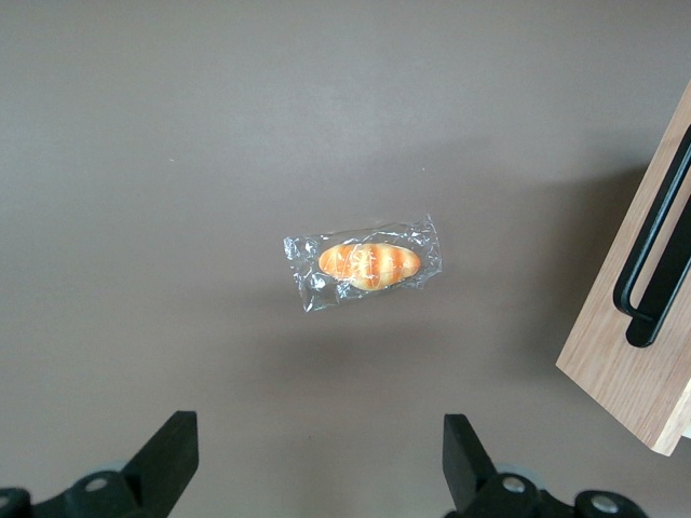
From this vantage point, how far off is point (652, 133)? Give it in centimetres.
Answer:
Somewhere near 54.3 centimetres.
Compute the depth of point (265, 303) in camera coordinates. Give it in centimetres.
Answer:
Roughly 58.4 centimetres.
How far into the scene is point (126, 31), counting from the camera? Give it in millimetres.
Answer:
Approximately 524 millimetres.
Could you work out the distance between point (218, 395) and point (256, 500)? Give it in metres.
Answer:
Best guess: 0.180 metres.
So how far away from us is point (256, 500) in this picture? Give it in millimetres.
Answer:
Roughly 639 millimetres.
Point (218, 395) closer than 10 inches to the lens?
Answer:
no
